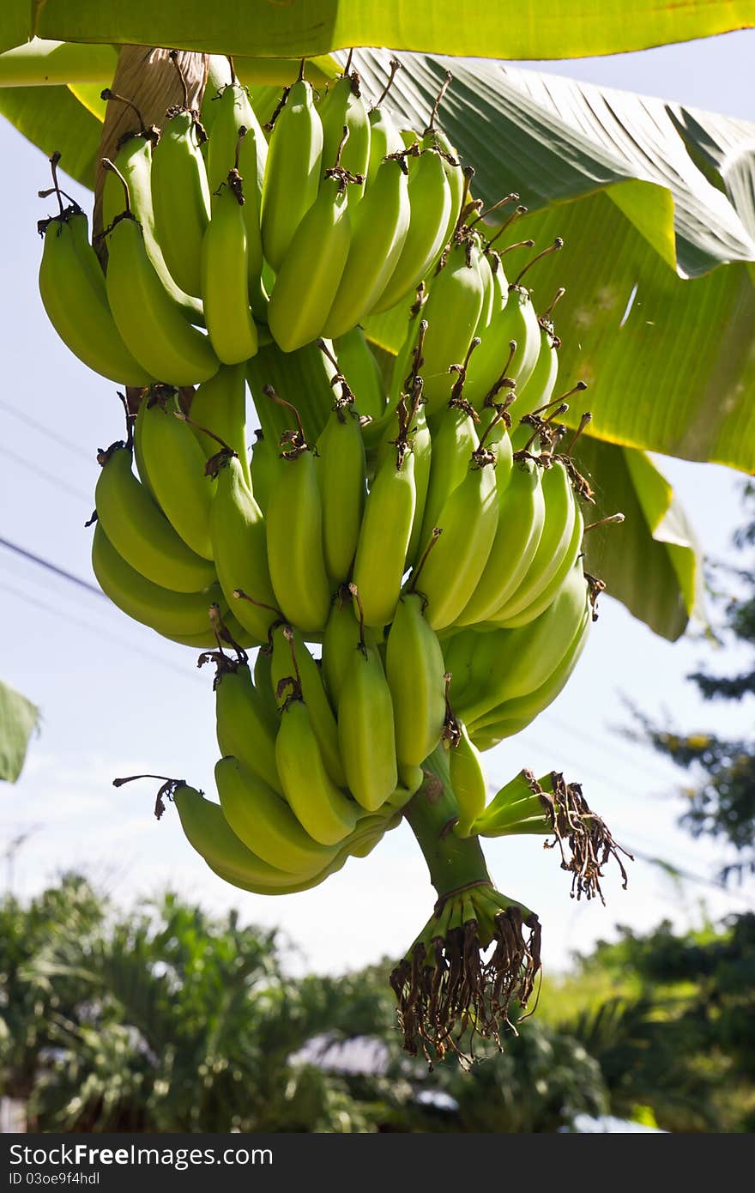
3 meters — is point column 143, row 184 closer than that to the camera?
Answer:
Yep.
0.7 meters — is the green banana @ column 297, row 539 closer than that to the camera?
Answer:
Nope.
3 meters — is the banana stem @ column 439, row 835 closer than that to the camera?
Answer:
Yep.
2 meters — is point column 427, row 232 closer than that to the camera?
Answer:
Yep.
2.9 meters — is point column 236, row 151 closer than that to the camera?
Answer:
Yep.
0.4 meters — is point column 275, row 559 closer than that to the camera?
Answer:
Nope.
